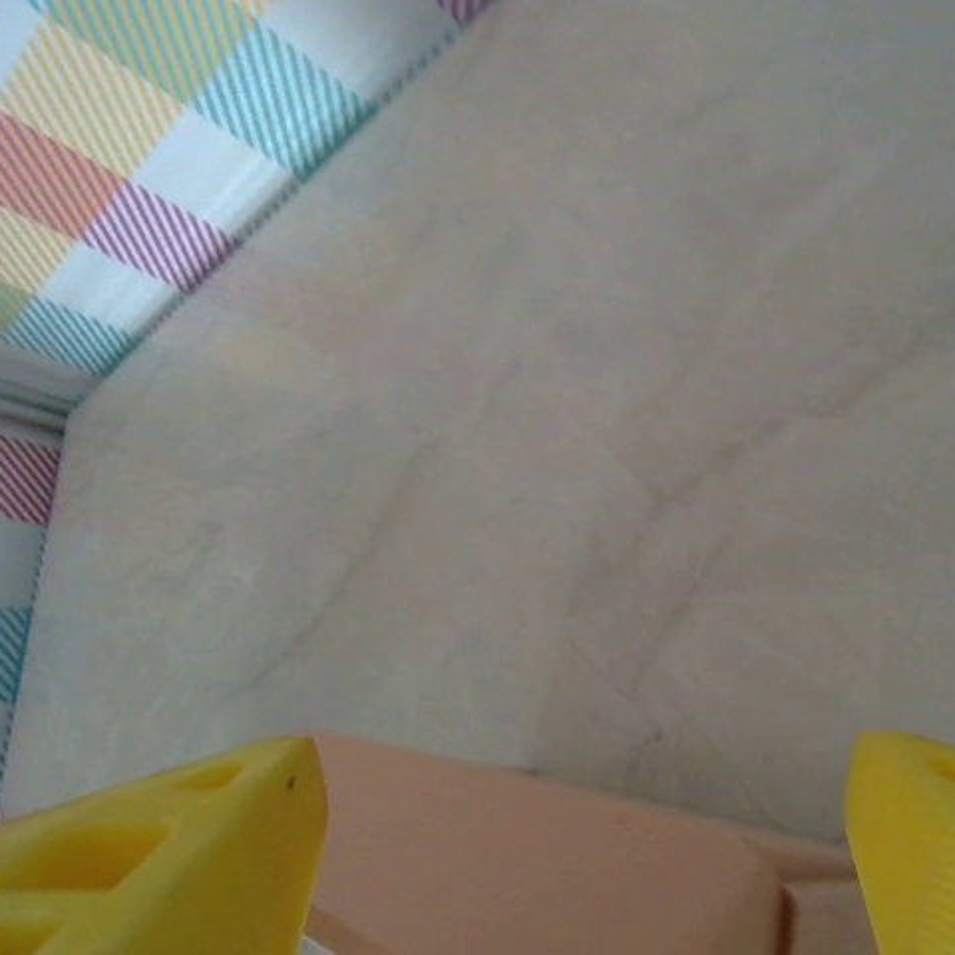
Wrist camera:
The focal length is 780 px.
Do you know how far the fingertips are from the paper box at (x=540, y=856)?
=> ~2.7 inches
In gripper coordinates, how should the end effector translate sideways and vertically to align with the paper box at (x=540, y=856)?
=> left: 0.3 inches, down: 2.3 inches
